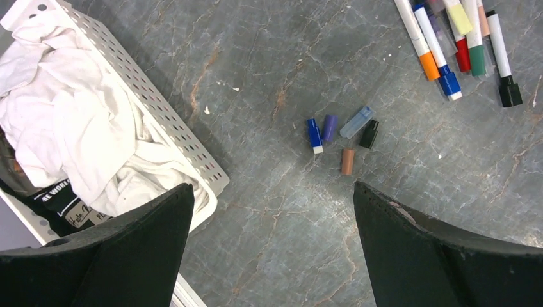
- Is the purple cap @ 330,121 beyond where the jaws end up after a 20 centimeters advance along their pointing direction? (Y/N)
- N
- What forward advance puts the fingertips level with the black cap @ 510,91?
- 0.156 meters ahead.
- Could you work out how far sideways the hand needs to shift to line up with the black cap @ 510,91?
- From here, 0.253 meters to the right.
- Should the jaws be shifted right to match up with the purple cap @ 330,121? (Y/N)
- Y
